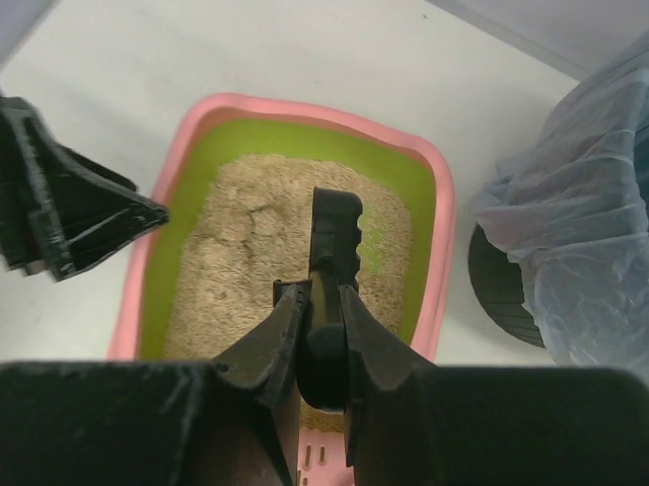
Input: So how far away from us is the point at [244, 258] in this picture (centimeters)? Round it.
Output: 41 centimeters
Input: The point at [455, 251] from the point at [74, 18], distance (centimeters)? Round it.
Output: 56 centimeters
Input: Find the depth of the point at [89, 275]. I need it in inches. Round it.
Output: 18 inches
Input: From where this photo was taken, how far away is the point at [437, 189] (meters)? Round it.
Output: 0.31 meters
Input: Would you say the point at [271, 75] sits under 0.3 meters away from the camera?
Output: no
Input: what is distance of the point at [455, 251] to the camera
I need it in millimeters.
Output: 455 millimeters
